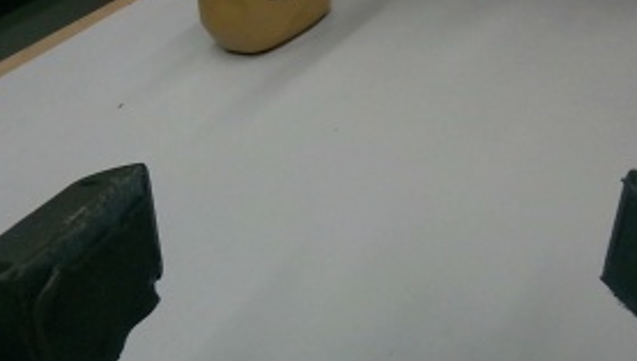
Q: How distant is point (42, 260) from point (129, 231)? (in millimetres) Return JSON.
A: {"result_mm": 19}
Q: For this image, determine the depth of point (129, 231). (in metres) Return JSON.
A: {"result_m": 0.087}
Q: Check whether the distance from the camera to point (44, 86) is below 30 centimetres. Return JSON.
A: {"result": false}
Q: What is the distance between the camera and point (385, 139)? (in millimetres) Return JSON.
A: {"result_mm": 225}
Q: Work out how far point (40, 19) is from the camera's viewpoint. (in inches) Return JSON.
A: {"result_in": 62.6}
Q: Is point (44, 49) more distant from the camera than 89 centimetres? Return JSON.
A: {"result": false}
